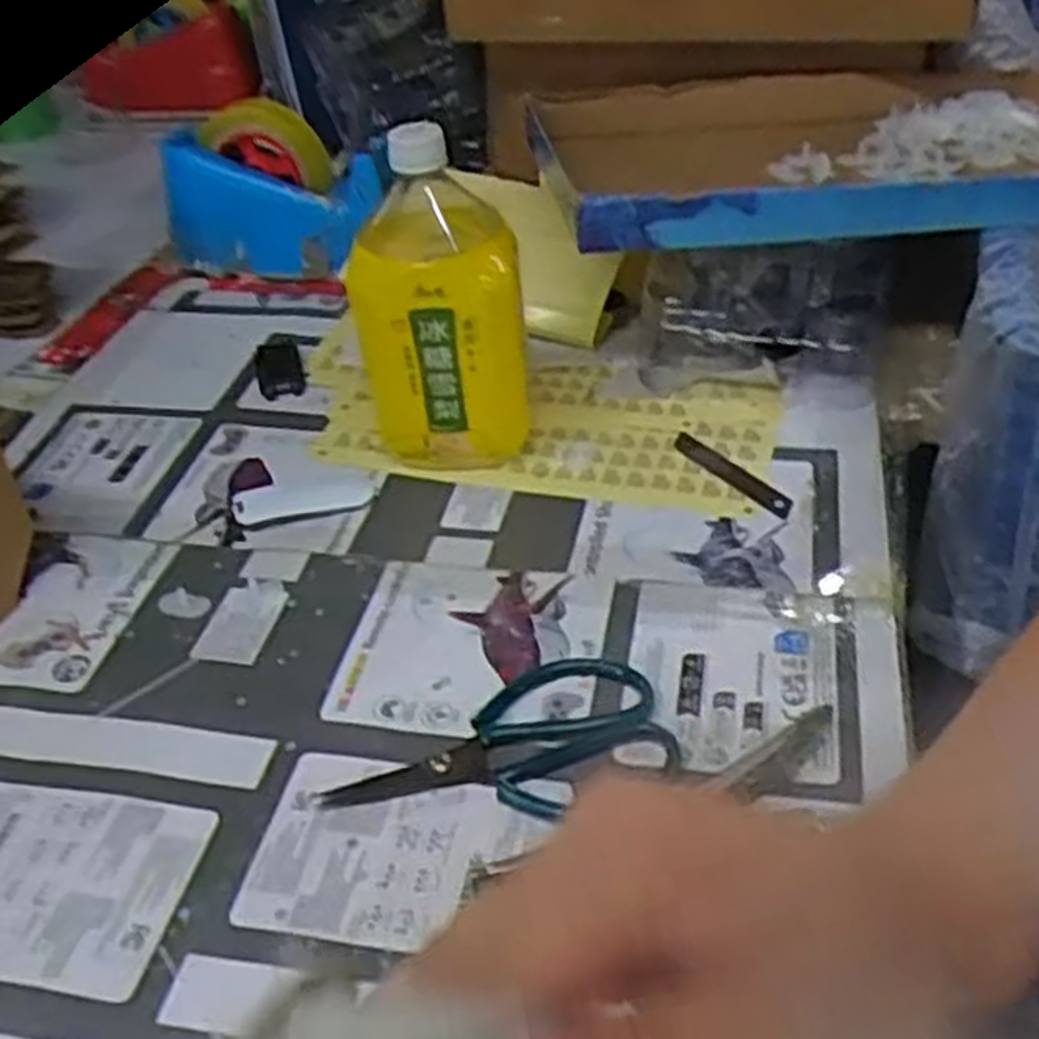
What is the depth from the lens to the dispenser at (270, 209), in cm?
88.6
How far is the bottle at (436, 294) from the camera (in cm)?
64.7
